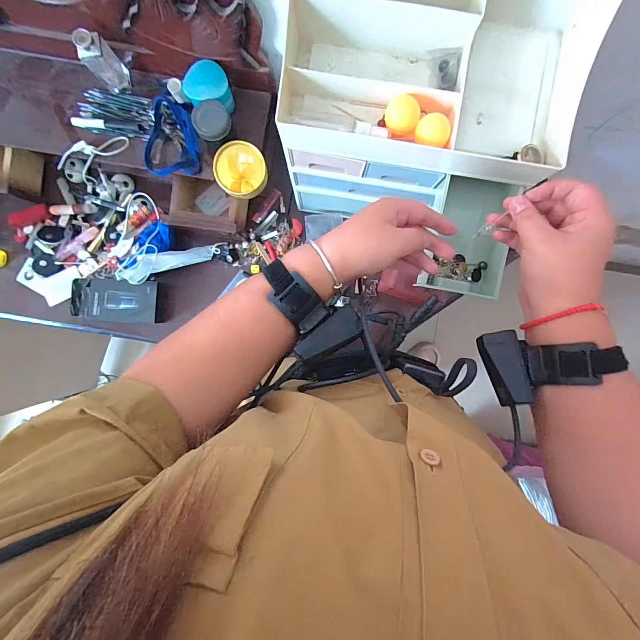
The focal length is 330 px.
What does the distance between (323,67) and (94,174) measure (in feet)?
1.653

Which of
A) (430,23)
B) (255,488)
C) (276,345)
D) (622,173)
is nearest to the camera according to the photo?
(255,488)

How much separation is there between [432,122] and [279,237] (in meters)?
0.351

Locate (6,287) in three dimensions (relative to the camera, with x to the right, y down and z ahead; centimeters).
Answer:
(-65.4, -6.9, 69.8)

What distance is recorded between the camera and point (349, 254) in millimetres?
304

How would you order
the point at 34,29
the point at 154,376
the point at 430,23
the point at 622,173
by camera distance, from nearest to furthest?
the point at 154,376 < the point at 430,23 < the point at 34,29 < the point at 622,173

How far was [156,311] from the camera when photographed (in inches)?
25.06

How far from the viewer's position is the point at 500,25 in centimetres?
39.5

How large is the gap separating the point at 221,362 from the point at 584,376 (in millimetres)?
305

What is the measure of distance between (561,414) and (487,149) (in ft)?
1.001

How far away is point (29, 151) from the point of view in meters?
0.627

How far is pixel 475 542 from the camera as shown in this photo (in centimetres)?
15.4

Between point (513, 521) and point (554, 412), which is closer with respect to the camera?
point (513, 521)

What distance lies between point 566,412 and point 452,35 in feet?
1.341

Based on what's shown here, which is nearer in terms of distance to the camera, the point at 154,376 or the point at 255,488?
the point at 255,488

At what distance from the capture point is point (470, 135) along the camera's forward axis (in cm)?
40.1

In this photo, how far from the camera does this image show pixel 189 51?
19.94 inches

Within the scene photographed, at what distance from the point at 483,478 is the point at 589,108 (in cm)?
64.5

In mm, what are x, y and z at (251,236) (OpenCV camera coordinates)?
(-136, -165, 664)

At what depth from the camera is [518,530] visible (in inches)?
6.48

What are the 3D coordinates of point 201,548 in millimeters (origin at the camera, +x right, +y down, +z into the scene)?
(-47, 89, 131)

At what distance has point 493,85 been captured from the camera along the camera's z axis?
0.399 metres
